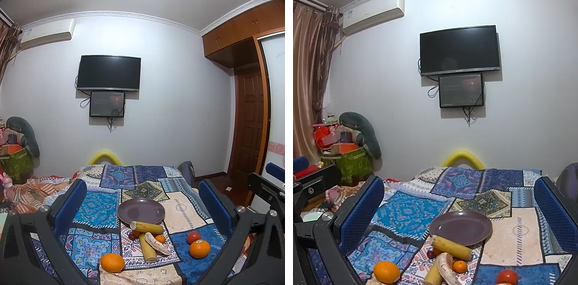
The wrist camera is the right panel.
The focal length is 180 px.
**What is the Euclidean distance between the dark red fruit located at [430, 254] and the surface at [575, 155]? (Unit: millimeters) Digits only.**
1664

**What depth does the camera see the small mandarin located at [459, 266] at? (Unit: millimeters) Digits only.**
345

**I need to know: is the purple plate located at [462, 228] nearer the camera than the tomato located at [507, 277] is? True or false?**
False.

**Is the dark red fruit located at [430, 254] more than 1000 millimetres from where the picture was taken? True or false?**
False.

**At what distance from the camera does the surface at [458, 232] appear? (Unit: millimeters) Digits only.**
503

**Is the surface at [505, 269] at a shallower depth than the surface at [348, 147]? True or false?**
True.

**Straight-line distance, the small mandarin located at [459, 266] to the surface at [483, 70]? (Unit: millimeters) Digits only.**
1449

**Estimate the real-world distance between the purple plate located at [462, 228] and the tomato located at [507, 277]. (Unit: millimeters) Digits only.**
252

